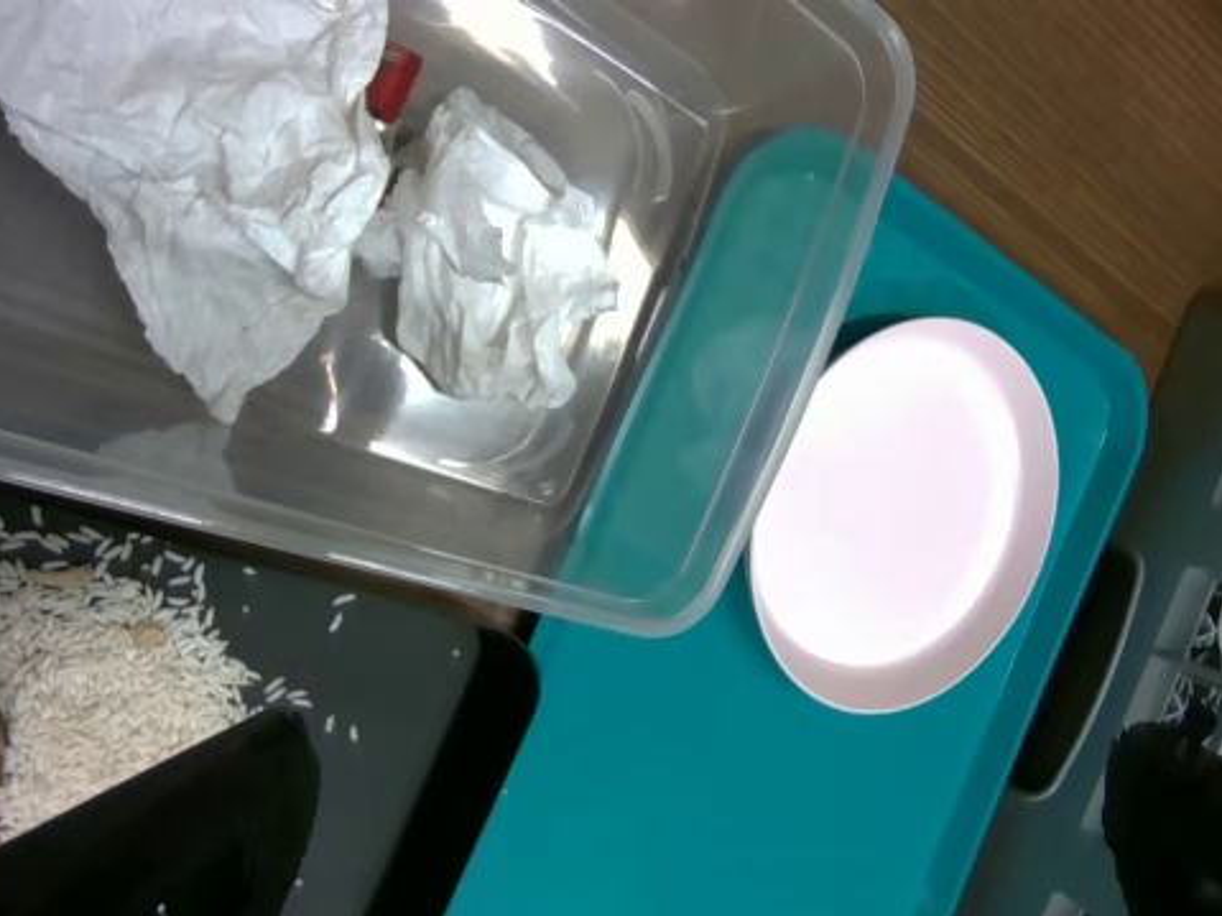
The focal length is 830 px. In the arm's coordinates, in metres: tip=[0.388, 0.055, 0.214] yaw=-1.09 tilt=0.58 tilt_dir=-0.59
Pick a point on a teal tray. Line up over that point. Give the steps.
Teal tray: at (707, 799)
Going straight down, the gripper lands at: (389, 447)
Gap right in the image ≈ 0.128 m
Gap up in the image ≈ -0.174 m
Image right, in the arm's axes = (cos(yaw), sin(yaw)) = (cos(-1.09), sin(-1.09)) = (0.462, -0.887)
Image up, in the arm's axes = (-sin(yaw), cos(yaw)) = (0.887, 0.462)
Move = gap right * image right + gap up * image up = 0.128 * (0.462, -0.887) + (-0.174) * (0.887, 0.462) = (-0.095, -0.194) m
Goal = tip + move = (0.388, 0.055) + (-0.095, -0.194) = (0.293, -0.139) m
Distance to move = sqrt((-0.095)^2 + (-0.194)^2) = 0.216 m
Already lined up (within 0.02 m)? 0.216 >= 0.02, so no
